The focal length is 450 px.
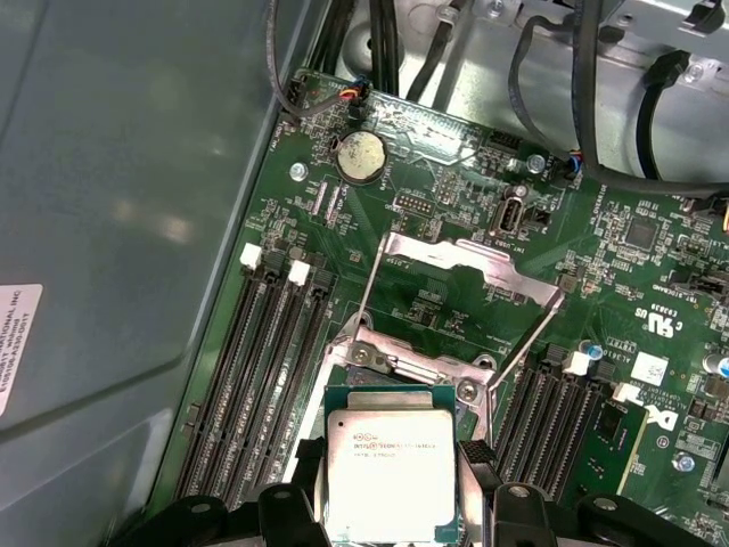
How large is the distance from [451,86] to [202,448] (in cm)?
19.7

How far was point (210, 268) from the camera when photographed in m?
0.186

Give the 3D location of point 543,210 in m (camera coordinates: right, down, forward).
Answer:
(0.076, -0.029, 0.189)

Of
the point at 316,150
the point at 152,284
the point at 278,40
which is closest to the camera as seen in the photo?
the point at 152,284

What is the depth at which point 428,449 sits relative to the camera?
149mm

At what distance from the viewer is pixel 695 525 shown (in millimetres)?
189

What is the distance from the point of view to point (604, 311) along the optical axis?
19.0cm

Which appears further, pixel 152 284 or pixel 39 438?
pixel 152 284

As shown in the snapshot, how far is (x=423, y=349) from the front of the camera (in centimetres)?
19.2

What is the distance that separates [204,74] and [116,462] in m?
0.139

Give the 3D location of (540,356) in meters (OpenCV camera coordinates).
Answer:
(0.074, 0.032, 0.189)

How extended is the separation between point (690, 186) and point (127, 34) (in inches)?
8.00

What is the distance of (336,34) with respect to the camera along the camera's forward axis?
8.19 inches

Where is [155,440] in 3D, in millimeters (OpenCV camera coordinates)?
(-90, 69, 193)

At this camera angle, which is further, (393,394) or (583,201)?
(583,201)

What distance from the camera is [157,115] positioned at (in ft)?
0.375

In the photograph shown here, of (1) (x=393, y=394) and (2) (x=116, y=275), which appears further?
(1) (x=393, y=394)

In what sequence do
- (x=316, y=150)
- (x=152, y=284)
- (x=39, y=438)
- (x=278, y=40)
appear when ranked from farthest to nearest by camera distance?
1. (x=316, y=150)
2. (x=278, y=40)
3. (x=152, y=284)
4. (x=39, y=438)

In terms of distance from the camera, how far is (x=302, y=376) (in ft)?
0.633

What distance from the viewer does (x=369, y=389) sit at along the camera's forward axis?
154 millimetres

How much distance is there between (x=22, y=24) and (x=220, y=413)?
0.521 ft

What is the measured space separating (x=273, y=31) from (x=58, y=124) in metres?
0.094
